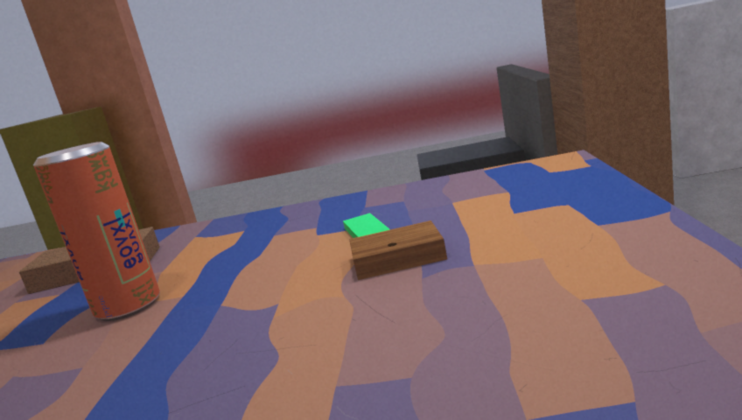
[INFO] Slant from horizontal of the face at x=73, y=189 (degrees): 90 deg
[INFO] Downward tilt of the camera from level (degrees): 17 deg
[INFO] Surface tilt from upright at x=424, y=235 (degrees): 90 deg
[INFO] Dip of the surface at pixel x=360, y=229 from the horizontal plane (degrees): 0 deg
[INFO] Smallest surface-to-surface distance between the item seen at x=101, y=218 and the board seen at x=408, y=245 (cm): 16.3 centimeters
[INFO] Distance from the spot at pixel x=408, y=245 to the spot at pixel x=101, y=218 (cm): 22.9 centimeters
